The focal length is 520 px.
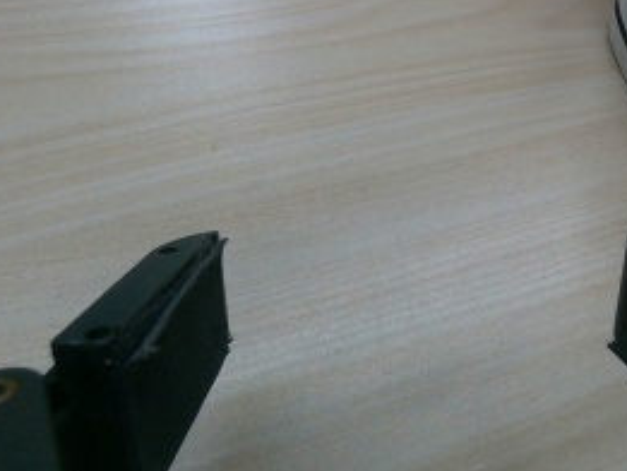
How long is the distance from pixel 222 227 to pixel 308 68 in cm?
7.0

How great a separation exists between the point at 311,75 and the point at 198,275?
11.8 cm

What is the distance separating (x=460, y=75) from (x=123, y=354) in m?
0.160

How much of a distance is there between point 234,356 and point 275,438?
0.022 metres

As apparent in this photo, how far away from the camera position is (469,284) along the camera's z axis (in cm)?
14.2

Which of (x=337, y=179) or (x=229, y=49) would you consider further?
(x=229, y=49)

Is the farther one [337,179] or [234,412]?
[337,179]

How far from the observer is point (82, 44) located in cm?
18.4

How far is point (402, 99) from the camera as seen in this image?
178 mm

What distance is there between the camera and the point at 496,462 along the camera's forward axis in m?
0.118

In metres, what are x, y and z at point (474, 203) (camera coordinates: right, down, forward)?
(0.050, -0.010, 0.156)

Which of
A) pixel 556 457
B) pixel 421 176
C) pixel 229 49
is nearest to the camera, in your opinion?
pixel 556 457

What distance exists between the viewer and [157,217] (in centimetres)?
15.0

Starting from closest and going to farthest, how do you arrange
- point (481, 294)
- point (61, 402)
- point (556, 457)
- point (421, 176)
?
point (61, 402)
point (556, 457)
point (481, 294)
point (421, 176)

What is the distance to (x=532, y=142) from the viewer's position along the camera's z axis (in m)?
0.170

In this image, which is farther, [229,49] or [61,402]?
[229,49]

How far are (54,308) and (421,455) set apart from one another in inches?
3.72

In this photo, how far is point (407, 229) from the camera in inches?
5.92

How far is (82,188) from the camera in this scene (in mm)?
154

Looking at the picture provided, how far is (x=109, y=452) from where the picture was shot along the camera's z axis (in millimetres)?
68

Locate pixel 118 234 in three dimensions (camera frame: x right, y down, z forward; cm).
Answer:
(-5.1, 0.0, 14.7)

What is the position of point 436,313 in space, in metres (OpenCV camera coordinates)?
(0.033, 0.021, 0.137)

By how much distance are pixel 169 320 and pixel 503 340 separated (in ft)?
0.305
